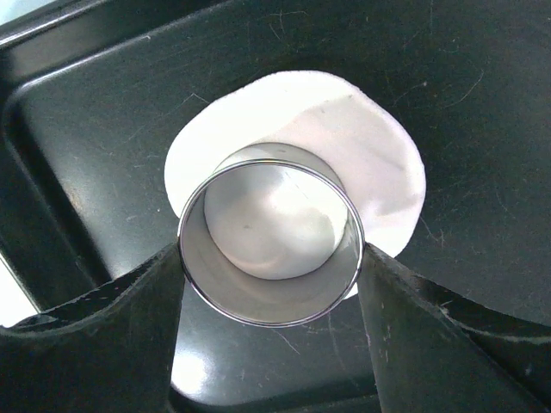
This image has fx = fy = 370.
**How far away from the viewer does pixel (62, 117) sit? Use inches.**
6.3 in.

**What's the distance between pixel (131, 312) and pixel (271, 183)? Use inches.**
3.1 in.

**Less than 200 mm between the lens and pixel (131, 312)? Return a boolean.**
True

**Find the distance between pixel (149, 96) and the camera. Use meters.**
0.153 m.

